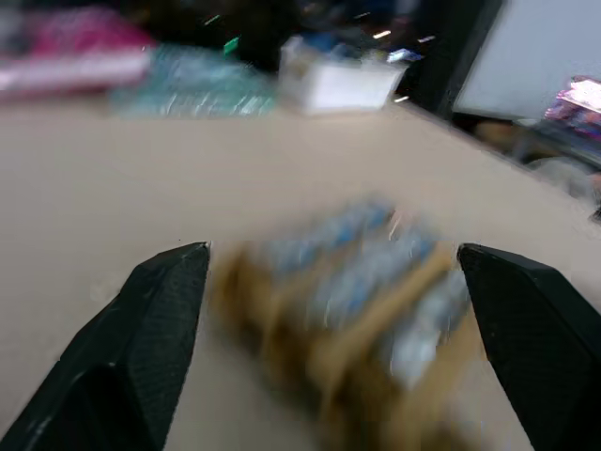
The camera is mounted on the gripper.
which of the point at (x=109, y=95) and the tray @ (x=362, y=349) does the camera see from farther away
Tell me briefly.
Answer:
The point at (x=109, y=95) is further.
Which is closer to where the photo was taken from, the point at (x=423, y=303) or the point at (x=543, y=330)? Tell me briefly.
Answer:
The point at (x=543, y=330).
What margin of depth does the point at (x=18, y=68) have over the point at (x=550, y=284)? Give it in metres. Tell me briefly.
Answer:
Something like 0.282m.
How far would I have to move to get from the point at (x=18, y=68) to the tray @ (x=362, y=349) in a straight line? Give it in metres. Tell me briefly.
Answer:
They're about 0.407m apart.
Distance from the point at (x=507, y=361) to the point at (x=423, y=303)? Give it in metres. Tell me briefly.
Answer:
Roughly 0.143m.
